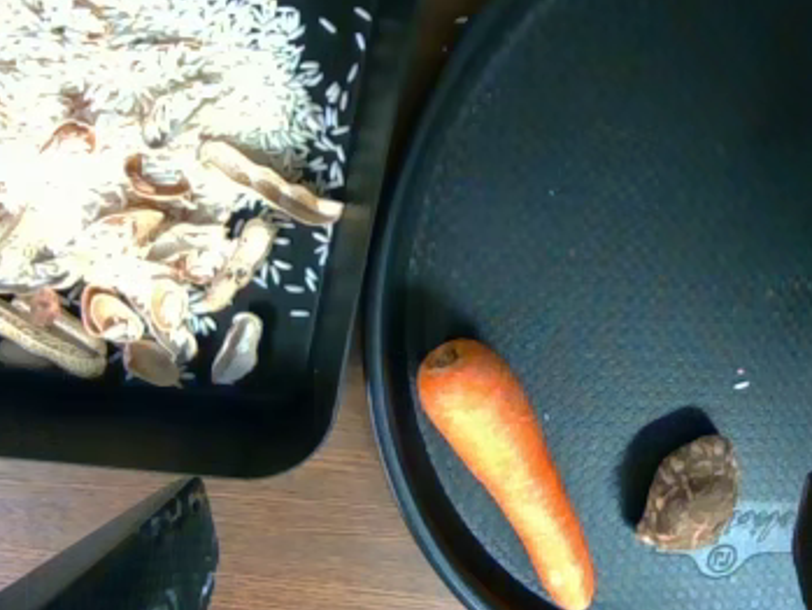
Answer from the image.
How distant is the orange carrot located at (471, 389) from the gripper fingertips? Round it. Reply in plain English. 16 cm in a straight line.
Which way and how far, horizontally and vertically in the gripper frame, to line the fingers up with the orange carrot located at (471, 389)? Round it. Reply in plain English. It's 1 cm left and 8 cm down.
